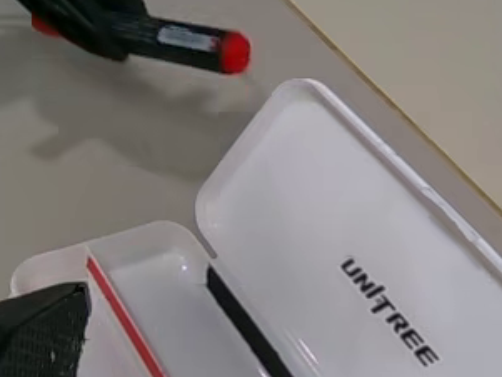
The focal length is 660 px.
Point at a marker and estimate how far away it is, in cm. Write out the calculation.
Location: (184, 44)
Endpoints: (111, 31), (249, 55)
Apparent span = √((249 − 111)² + (55 − 31)²) = 140 px
Actual span ≈ 6.8 cm
Depth = focal length × actual span / apparent span = 660 × 6.8 / 140 = 32.1 cm
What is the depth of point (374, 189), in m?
0.26
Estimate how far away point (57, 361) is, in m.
0.09
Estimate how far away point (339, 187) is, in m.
0.27
